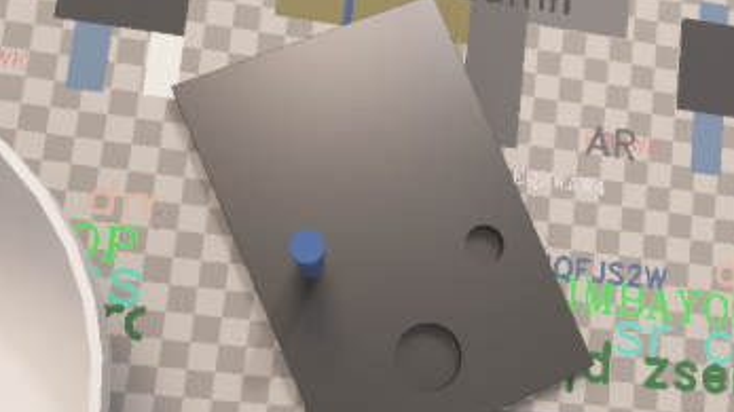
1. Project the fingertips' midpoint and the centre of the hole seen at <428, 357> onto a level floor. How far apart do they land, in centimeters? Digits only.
3.6
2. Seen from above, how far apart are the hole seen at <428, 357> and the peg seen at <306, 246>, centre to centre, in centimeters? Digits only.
5.9
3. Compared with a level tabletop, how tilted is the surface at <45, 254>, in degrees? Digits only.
53
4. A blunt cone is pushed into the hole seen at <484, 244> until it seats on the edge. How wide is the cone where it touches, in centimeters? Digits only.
1.6
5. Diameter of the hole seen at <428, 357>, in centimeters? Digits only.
2.7
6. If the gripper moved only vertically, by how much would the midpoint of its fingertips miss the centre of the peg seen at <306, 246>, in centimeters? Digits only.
7.0
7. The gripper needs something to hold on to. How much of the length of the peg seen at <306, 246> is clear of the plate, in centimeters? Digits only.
5.4
